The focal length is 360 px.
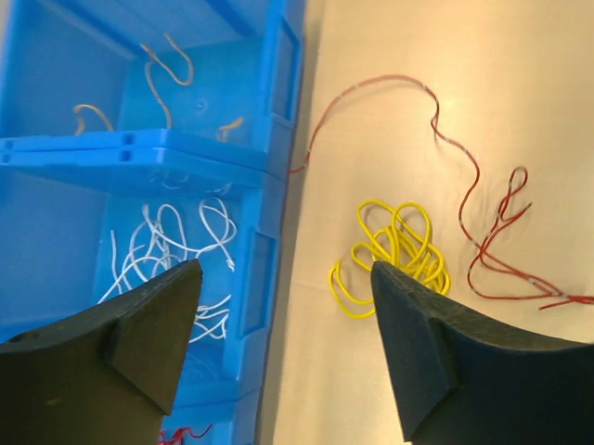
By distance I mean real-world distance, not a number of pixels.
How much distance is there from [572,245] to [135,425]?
23.9 cm

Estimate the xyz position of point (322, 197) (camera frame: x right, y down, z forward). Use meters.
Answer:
(0.018, -0.023, 0.283)

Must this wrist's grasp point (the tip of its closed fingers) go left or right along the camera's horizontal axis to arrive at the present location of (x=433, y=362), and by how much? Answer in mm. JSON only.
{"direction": "right", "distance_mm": 37}

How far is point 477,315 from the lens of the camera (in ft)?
0.288

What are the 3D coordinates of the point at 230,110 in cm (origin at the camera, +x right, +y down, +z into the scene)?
(-6.2, -10.6, 32.7)

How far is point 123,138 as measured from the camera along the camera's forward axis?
22.3cm

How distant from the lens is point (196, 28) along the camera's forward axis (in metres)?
0.324

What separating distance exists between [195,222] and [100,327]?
0.833 ft

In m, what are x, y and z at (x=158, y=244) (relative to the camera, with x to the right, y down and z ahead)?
(-0.132, 0.016, 0.339)

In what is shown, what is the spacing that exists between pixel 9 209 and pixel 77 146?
0.118 meters

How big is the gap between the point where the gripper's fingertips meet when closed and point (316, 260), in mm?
132

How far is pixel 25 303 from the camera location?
316 mm

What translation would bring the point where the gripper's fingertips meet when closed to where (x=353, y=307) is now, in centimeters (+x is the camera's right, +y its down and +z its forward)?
(4.5, 4.2, 11.4)

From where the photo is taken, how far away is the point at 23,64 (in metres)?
0.305

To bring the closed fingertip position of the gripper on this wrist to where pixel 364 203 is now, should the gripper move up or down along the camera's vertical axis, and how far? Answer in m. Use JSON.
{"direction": "up", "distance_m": 0.034}

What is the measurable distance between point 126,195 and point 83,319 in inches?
12.13

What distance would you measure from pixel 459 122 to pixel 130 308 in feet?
0.772

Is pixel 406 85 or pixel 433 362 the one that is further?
pixel 406 85

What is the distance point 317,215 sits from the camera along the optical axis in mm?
283

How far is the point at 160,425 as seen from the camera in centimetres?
10.7

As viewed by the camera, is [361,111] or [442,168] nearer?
[442,168]

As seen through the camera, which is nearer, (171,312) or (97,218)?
(171,312)

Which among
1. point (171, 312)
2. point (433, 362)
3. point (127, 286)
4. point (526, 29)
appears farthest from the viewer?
point (127, 286)

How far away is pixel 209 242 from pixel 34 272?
0.161 m

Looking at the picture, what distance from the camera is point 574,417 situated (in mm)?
46

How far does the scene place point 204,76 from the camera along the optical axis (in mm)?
346

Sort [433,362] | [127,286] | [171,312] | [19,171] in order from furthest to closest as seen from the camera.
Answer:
[127,286]
[19,171]
[171,312]
[433,362]
